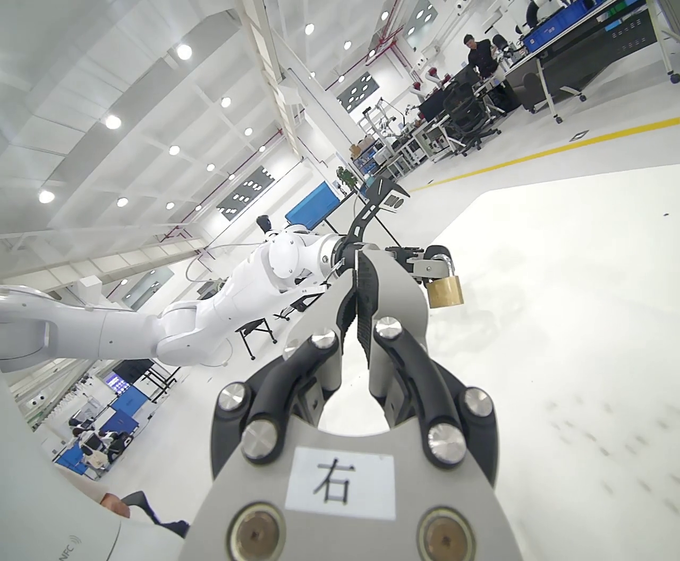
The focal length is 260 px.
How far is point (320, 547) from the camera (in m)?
0.04
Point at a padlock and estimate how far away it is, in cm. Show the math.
Pixel: (445, 290)
Endpoints: (427, 283), (457, 277)
Apparent size = sqrt((457 - 427)**2 + (283 - 277)**2) = 31 px
Actual size ~ 3.4 cm
Depth = focal length * actual size / apparent size = 260 * 3.4 / 31 = 28.5 cm
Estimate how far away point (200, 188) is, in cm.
540.0
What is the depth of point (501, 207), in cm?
51.4
